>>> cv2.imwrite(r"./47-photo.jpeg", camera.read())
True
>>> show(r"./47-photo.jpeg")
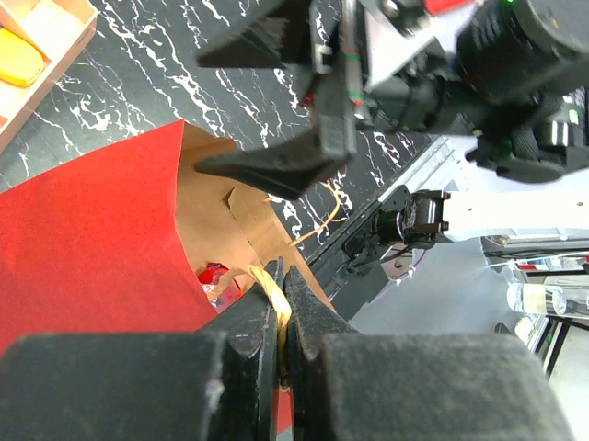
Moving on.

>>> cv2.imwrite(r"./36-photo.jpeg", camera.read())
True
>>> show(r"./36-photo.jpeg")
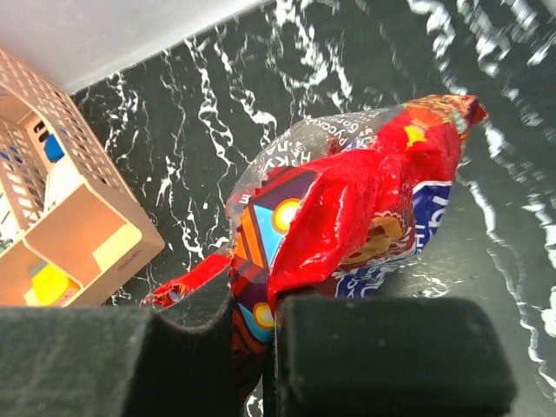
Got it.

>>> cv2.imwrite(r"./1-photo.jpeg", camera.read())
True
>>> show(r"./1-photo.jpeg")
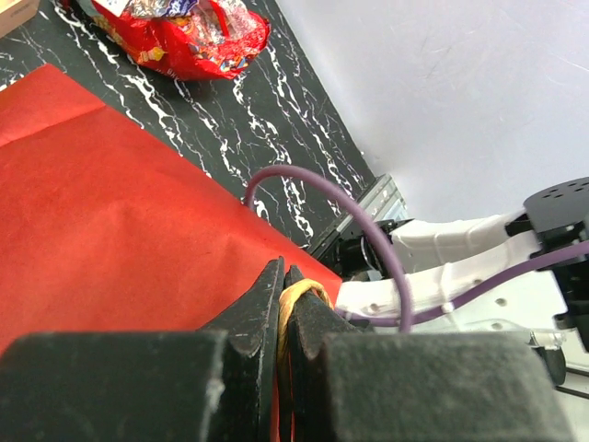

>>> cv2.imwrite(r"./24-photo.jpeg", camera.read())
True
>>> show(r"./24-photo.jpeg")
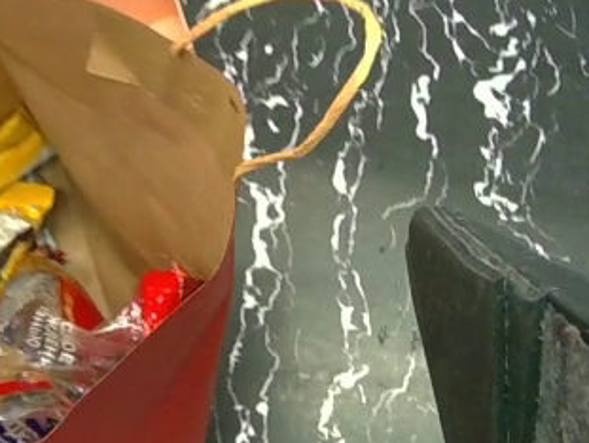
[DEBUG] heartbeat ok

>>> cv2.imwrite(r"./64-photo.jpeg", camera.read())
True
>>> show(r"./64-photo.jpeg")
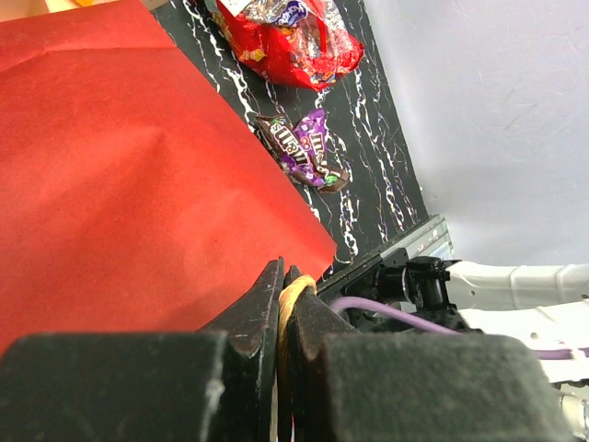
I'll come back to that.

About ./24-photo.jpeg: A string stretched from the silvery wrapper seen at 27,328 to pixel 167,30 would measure 0.294 m.
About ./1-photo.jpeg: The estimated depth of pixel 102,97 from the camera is 0.407 m.
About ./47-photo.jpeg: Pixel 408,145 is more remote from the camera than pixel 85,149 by 0.302 m.
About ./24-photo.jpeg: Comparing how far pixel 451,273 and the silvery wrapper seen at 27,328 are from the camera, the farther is the silvery wrapper seen at 27,328.
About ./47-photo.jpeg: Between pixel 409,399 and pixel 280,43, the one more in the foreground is pixel 409,399.
